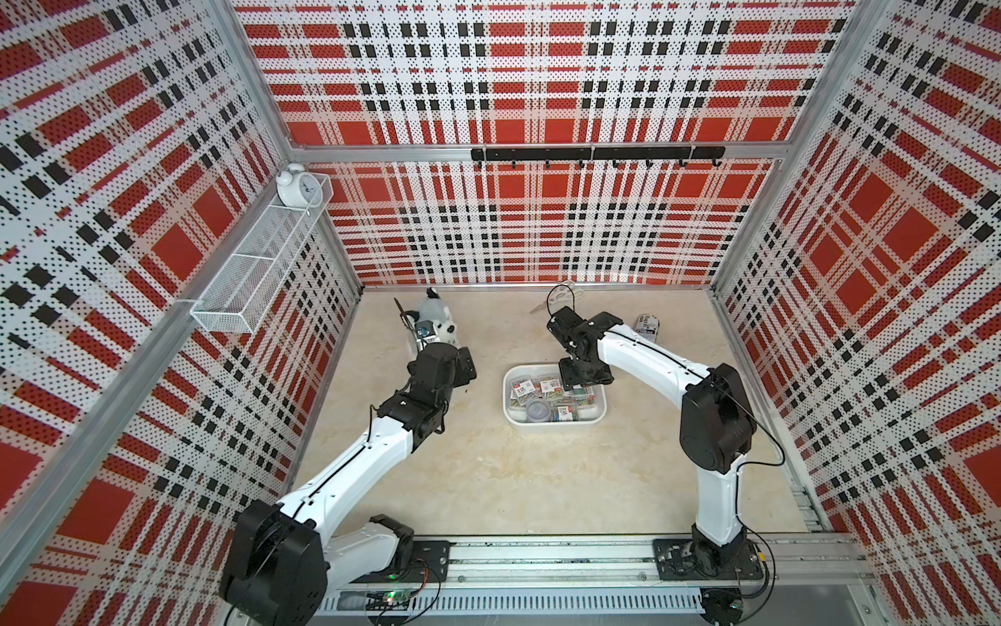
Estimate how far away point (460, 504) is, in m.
0.823
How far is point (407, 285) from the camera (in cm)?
128.2
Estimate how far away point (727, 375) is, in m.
0.526
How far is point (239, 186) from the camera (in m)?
0.774
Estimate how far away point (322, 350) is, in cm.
108.4
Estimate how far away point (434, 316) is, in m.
0.905
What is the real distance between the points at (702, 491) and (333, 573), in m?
0.542
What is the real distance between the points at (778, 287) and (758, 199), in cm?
24.1
